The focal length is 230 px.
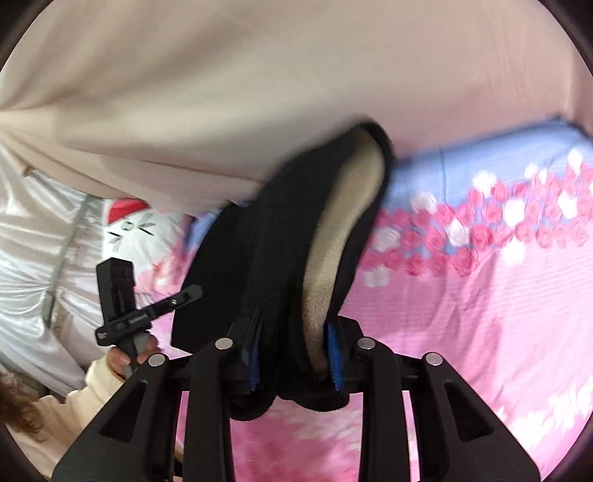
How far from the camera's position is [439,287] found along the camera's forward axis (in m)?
0.252

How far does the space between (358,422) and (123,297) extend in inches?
14.94

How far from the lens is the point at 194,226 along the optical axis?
78.1 centimetres

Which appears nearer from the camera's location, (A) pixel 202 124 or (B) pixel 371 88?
(B) pixel 371 88

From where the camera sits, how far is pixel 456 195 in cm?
27.5

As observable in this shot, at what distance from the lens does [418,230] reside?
0.994 ft

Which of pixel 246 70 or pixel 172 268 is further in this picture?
pixel 172 268

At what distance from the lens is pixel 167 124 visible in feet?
0.796

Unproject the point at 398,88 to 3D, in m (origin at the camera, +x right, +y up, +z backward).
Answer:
(0.111, 0.173, -0.184)

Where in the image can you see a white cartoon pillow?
(137,230)

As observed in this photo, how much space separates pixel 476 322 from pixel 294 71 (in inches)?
13.78

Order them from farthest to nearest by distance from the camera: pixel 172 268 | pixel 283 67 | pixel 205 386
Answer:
pixel 172 268 → pixel 283 67 → pixel 205 386

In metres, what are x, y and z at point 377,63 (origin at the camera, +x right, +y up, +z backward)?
(0.079, 0.180, -0.156)

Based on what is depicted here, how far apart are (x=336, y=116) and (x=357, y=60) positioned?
84 mm

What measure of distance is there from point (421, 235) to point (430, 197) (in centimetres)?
6.6

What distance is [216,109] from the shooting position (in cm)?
22.6

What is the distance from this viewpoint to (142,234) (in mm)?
633

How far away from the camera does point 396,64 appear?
0.500 feet
